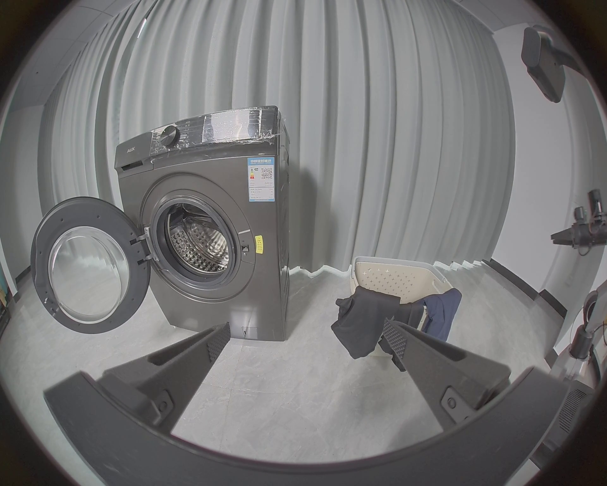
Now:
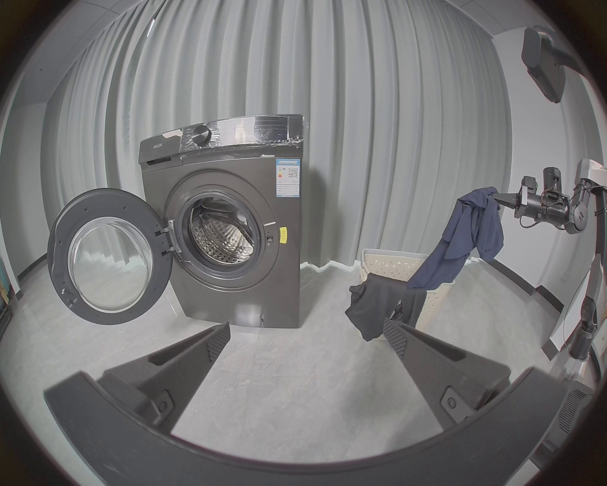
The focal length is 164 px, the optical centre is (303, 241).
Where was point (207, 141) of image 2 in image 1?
[175, 142]
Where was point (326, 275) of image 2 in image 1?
[319, 281]
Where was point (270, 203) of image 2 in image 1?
[243, 208]
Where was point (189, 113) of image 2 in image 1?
[177, 113]
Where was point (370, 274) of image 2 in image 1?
[358, 288]
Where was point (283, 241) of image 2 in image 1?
[259, 251]
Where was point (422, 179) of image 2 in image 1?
[421, 179]
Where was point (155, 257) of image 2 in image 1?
[131, 266]
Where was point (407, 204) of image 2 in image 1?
[405, 206]
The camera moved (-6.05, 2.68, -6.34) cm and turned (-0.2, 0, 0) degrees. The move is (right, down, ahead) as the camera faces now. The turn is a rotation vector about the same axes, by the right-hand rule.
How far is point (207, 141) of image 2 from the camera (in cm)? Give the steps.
Same point in image 1: (175, 142)
Lens distortion: too large to triangulate
Depth by eye ≈ 38.8 cm
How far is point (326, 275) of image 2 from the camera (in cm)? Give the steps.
Same point in image 1: (319, 281)
Lens distortion: small
Corrected for the turn = (319, 281) rotated by (0.2, 0, 0) degrees = (319, 280)
Parallax in x = 319 − 326 = -7 px, too small to triangulate
Depth by eye ≈ 115.9 cm
